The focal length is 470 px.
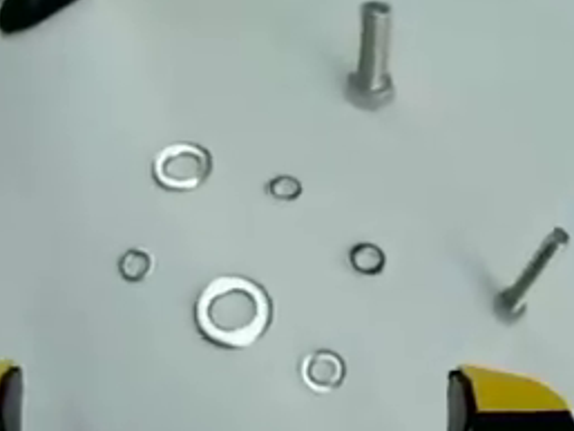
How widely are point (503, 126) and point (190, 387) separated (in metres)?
0.240

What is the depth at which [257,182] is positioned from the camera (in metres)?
0.257

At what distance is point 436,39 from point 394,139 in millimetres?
128

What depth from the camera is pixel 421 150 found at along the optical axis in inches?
10.61

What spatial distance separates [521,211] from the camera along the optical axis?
242 mm

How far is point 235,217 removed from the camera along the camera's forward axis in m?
0.242

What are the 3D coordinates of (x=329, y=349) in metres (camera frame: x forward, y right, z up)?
(0.199, 0.019, -0.058)

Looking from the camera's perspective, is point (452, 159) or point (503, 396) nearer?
point (503, 396)

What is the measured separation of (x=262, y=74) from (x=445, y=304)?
0.197m

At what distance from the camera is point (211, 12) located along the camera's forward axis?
0.376 m

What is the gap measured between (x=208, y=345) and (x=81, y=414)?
2.52 inches

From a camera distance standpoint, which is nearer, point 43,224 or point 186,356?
point 186,356

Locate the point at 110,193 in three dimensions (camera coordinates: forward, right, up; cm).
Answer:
(25.3, -9.8, 1.2)

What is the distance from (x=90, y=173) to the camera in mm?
263

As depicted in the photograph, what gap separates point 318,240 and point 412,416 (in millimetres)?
97

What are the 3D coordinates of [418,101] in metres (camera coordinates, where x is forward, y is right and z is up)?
(0.296, 0.088, 0.072)

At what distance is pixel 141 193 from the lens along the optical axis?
0.253 meters

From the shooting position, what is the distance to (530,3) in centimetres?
39.3

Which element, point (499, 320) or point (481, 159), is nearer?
point (499, 320)

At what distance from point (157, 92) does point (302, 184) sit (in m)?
0.129

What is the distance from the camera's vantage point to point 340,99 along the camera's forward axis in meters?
0.298

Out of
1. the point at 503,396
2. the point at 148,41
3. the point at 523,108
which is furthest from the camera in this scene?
the point at 148,41

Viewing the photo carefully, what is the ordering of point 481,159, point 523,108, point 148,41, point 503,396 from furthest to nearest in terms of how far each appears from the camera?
1. point 148,41
2. point 523,108
3. point 481,159
4. point 503,396
